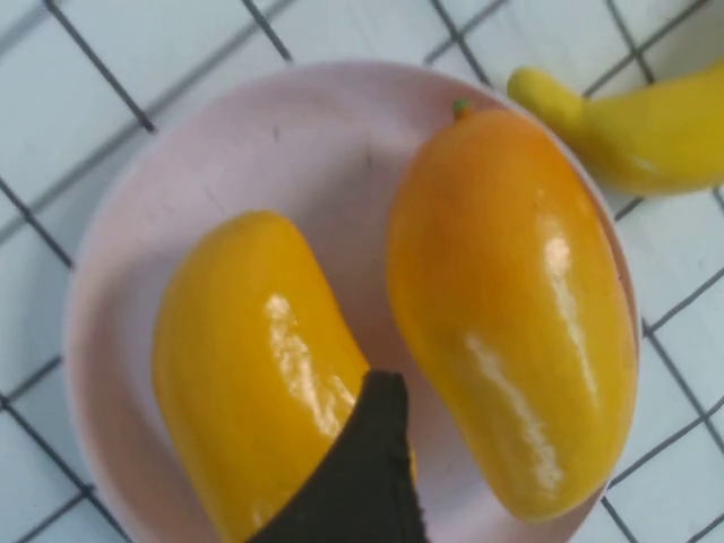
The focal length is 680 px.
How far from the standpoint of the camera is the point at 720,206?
0.25 meters

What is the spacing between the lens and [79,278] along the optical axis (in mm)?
220

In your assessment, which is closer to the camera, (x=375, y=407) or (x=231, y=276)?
(x=375, y=407)

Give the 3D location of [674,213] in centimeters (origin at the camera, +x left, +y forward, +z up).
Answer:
(-11.5, 24.9, 2.4)

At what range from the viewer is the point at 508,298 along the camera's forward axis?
18.3 cm

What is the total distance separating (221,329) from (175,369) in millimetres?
19

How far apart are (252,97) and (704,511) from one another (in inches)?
9.06

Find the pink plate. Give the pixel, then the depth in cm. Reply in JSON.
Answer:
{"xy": [226, 148], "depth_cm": 22.6}

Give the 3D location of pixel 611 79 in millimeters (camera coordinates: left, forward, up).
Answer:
(-88, 239, 70)

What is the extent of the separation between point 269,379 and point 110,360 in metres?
0.08

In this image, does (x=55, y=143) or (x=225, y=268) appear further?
(x=55, y=143)

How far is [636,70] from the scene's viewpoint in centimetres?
24.0

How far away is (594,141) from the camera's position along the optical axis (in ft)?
0.75

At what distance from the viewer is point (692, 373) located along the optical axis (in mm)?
261

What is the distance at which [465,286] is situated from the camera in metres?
0.19

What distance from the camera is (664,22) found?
0.24m

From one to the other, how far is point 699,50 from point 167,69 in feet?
0.60
